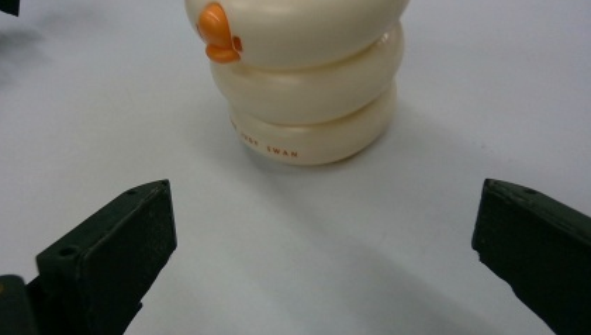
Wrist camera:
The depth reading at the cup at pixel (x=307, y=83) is 131 millimeters.
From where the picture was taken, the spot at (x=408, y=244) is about 145 millimeters away.
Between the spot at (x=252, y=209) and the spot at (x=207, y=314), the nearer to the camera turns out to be the spot at (x=207, y=314).
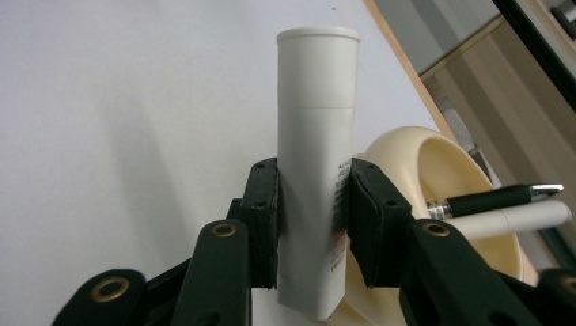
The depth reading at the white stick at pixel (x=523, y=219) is 148 millimeters.
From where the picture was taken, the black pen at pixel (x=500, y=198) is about 155 millimeters away.
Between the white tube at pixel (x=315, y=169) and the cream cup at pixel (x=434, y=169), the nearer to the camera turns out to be the white tube.
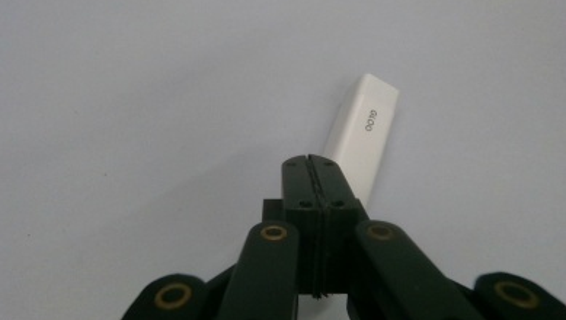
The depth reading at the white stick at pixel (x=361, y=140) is 122 millimeters.
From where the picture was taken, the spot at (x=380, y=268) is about 61 millimeters away.
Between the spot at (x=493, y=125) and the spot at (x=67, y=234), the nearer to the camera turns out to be the spot at (x=67, y=234).
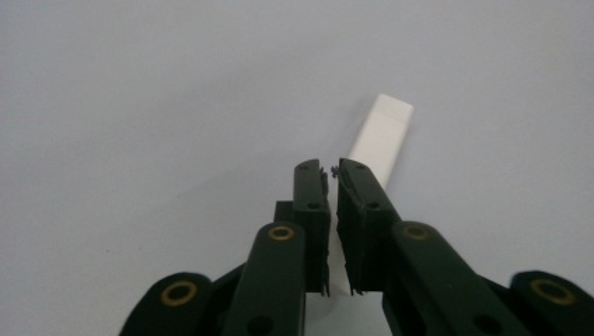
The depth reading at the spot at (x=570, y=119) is 164 millimeters.
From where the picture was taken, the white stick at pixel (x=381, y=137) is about 133 millimeters away.
